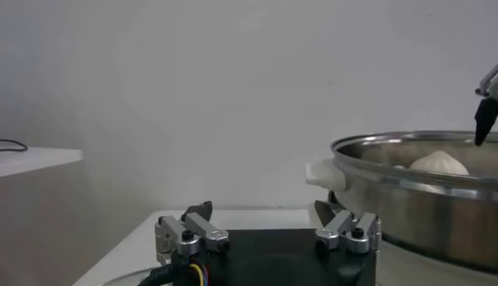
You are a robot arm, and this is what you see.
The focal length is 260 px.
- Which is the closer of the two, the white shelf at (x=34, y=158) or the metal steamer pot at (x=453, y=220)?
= metal steamer pot
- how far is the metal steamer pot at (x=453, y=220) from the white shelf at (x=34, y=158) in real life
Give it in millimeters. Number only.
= 561
